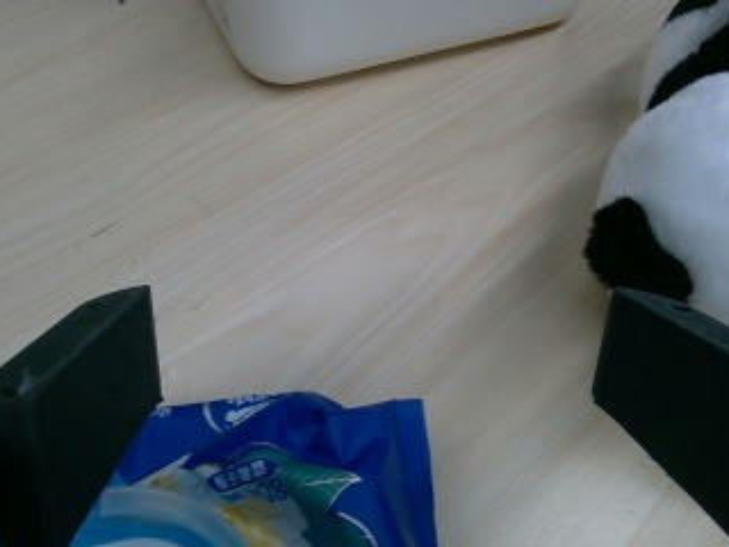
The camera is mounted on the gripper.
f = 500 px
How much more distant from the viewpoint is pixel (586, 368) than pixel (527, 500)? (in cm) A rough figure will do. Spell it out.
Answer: three centimetres
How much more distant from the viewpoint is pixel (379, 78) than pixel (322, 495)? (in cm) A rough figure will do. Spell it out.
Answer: nineteen centimetres
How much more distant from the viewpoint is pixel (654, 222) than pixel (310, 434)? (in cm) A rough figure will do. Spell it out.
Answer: three centimetres
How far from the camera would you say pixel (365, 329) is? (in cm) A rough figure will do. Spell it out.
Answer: twenty-one centimetres
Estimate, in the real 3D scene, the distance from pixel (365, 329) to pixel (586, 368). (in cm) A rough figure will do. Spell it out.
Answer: nine centimetres
